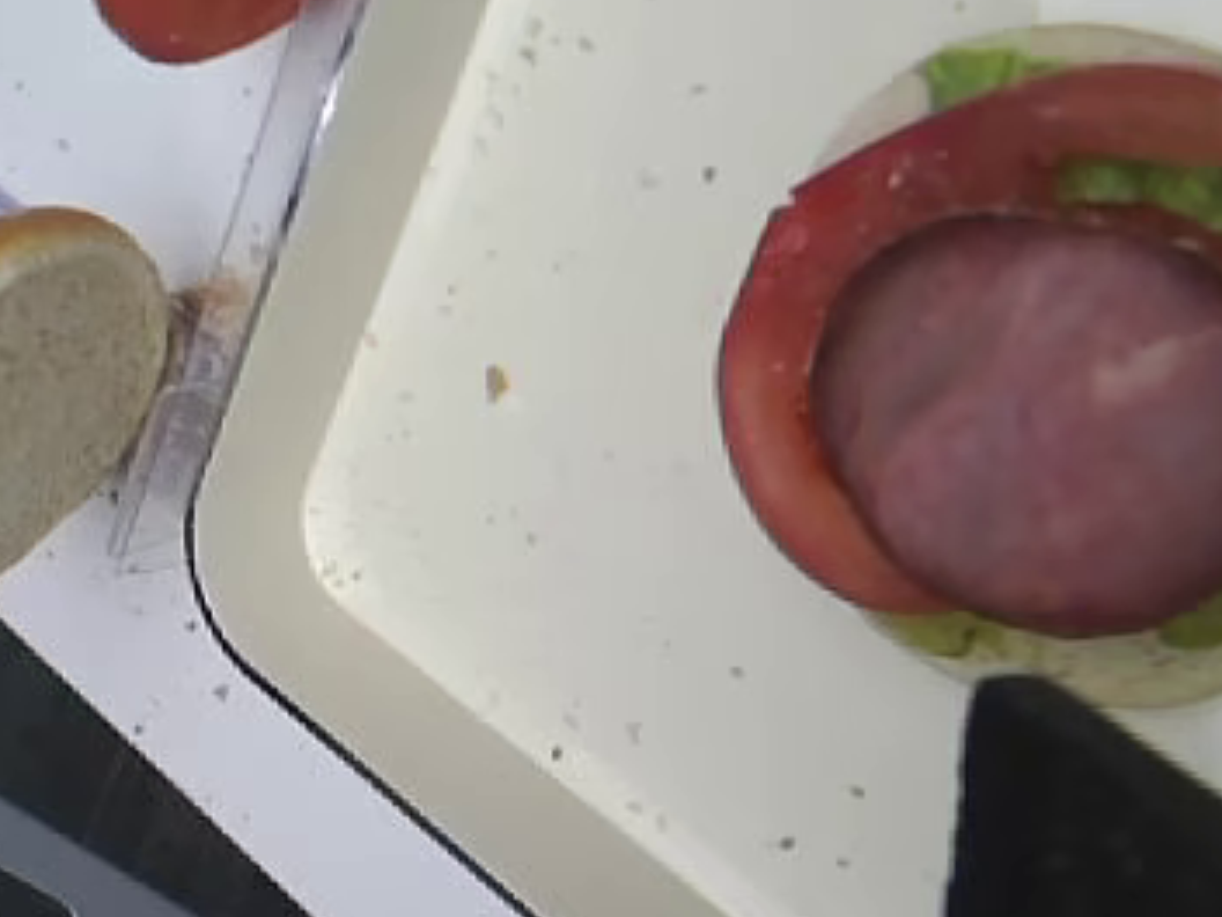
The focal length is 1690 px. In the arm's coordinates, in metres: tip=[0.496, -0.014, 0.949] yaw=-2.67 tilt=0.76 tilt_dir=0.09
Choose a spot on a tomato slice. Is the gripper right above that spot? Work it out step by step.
Tomato slice: pixel (977, 161)
Going straight down, the gripper lands at: (1043, 506)
Error right in the image ≈ -0.014 m
Error up in the image ≈ 0.044 m
Image right, in the arm's axes = (cos(yaw), sin(yaw)) = (cos(-2.67), sin(-2.67)) = (-0.891, -0.454)
Image up, in the arm's axes = (-sin(yaw), cos(yaw)) = (0.454, -0.891)
Move = error right × image right + error up × image up = -0.014 × (-0.891, -0.454) + 0.044 × (0.454, -0.891) = (0.032, -0.033) m
Target = tip + move = (0.496, -0.014) + (0.032, -0.033) = (0.528, -0.047) m
Length of the move = √(0.032² + (-0.033)²) = 0.046 m
Lined up (within 0.02 m)? 0.046 ≥ 0.02, so no
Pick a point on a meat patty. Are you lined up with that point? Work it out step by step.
Meat patty: pixel (1053, 408)
Going straight down, the gripper lands at: (1043, 506)
Error right in the image ≈ 0.000 m
Error up in the image ≈ 0.013 m
Image right, in the arm's axes = (cos(yaw), sin(yaw)) = (cos(-2.67), sin(-2.67)) = (-0.891, -0.454)
Image up, in the arm's axes = (-sin(yaw), cos(yaw)) = (0.454, -0.891)
Move = error right × image right + error up × image up = 0.000 × (-0.891, -0.454) + 0.013 × (0.454, -0.891) = (0.006, -0.012) m
Target = tip + move = (0.496, -0.014) + (0.006, -0.012) = (0.502, -0.026) m
Length of the move = √(0.006² + (-0.012)²) = 0.013 m
Lined up (within 0.02 m)? 0.013 < 0.02, so yes
